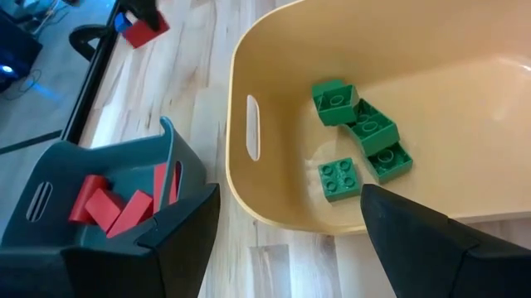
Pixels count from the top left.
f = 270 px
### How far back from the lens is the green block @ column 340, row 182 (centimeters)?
24.7 cm

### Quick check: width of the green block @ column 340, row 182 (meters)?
0.032 m

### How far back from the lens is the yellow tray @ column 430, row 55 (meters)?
0.265 m

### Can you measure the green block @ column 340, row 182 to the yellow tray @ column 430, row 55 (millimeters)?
158 mm

